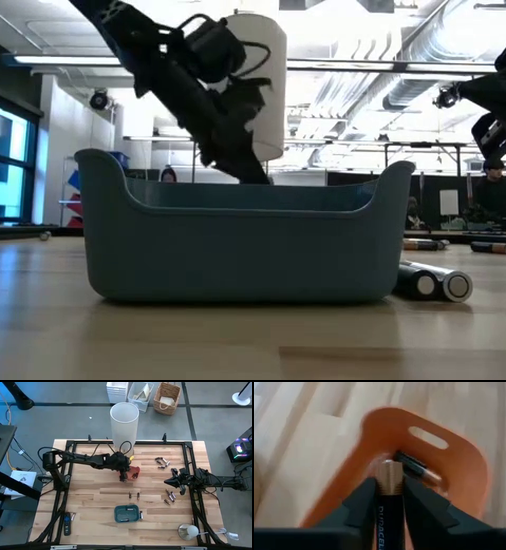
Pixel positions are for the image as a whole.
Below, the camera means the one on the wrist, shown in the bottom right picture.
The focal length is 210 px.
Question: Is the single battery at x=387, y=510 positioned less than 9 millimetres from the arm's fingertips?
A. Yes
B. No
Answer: B

